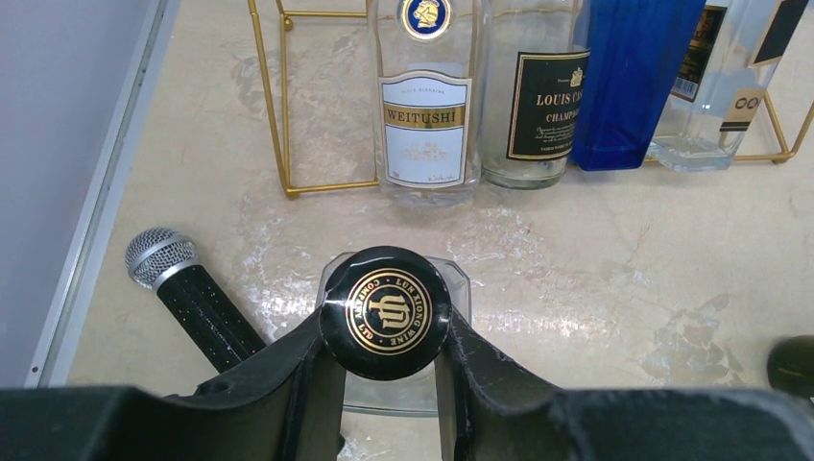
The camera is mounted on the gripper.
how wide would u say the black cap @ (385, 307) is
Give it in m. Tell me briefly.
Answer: Somewhere near 0.033 meters.
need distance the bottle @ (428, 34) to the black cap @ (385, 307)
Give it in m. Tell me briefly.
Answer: The distance is about 0.208 meters.
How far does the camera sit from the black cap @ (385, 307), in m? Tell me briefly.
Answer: 0.105 meters, roughly.
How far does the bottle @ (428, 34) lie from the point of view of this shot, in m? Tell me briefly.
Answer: 0.255 meters, roughly.
